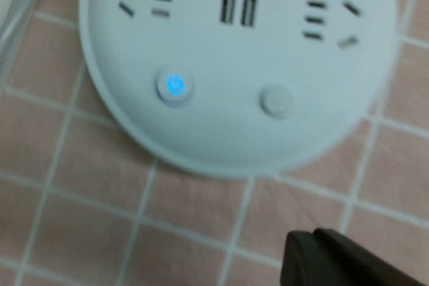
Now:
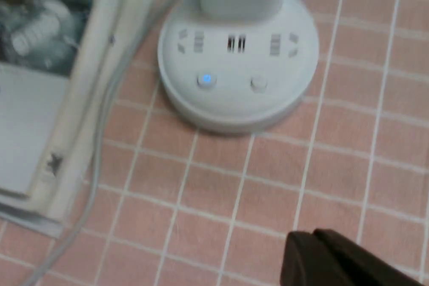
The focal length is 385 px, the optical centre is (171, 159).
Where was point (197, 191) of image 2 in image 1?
[150, 270]
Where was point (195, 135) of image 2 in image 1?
[151, 171]
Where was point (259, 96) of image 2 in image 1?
[277, 128]
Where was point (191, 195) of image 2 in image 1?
[140, 277]
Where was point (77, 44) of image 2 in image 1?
out of view
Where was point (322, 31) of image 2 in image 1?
out of view
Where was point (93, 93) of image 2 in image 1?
out of view
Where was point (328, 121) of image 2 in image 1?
[387, 159]
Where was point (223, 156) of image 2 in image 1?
[198, 211]
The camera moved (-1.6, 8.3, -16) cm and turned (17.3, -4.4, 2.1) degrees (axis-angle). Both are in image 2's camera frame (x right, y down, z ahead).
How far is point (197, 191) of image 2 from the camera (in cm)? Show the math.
Same point in image 1: (150, 270)
Lens distortion: small
With the camera's turn undone = (150, 270) rotated by (-17.3, 4.4, -2.1) degrees = (186, 413)
Disparity in y = 413 − 191 = 222 px
Pixels from centre = 413 − 159 = 254 px
Depth = (focal length × move down − pixels from centre × move ahead) / disparity = (385 × 8.3 − 254 × (-16)) / 222 = (3195.5 − (-4064)) / 222 = 7259.5 / 222 = 32.7 cm
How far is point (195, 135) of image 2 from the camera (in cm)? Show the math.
Same point in image 1: (151, 171)
Lens distortion: small
With the camera's turn undone = (151, 171) rotated by (-17.3, 4.4, -2.1) degrees = (183, 292)
Disparity in y = 292 − 135 = 157 px
Pixels from centre = 292 − 159 = 133 px
Depth = (focal length × move down − pixels from centre × move ahead) / disparity = (385 × 8.3 − 133 × (-16)) / 157 = (3195.5 − (-2128)) / 157 = 5323.5 / 157 = 33.9 cm
